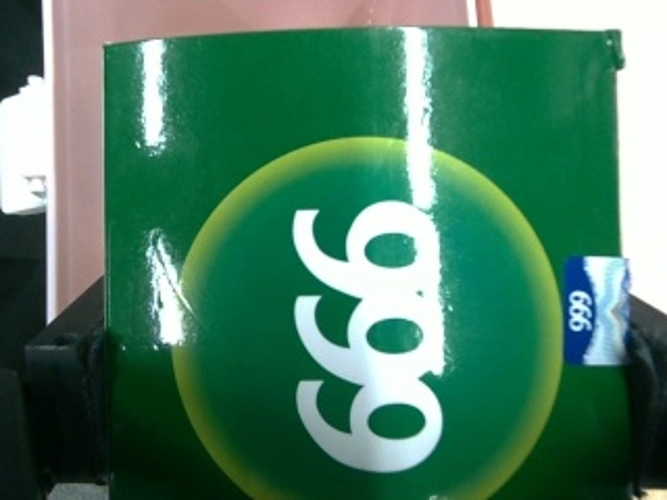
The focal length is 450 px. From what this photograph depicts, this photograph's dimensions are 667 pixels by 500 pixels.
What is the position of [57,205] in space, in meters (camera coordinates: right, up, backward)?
(-0.093, 0.015, -0.145)

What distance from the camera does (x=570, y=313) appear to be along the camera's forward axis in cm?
6.8

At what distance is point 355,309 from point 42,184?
136 millimetres

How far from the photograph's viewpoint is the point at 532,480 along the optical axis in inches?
2.69

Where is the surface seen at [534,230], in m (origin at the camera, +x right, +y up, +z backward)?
(0.029, 0.003, -0.066)

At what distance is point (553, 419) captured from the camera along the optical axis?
0.068m

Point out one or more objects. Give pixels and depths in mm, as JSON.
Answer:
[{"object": "glossy green carton", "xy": [363, 157], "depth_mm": 63}]

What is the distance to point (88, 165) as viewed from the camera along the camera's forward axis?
0.157m

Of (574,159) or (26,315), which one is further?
(26,315)

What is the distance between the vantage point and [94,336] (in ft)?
0.213

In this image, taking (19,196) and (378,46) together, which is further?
(19,196)

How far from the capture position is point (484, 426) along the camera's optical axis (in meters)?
0.066

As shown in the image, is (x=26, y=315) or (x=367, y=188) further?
(x=26, y=315)

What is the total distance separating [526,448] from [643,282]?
1.003 ft

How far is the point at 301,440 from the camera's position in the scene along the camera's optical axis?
6.5 cm

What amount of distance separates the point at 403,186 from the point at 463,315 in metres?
0.020

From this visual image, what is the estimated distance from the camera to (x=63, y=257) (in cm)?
14.7

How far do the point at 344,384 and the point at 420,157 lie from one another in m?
0.034
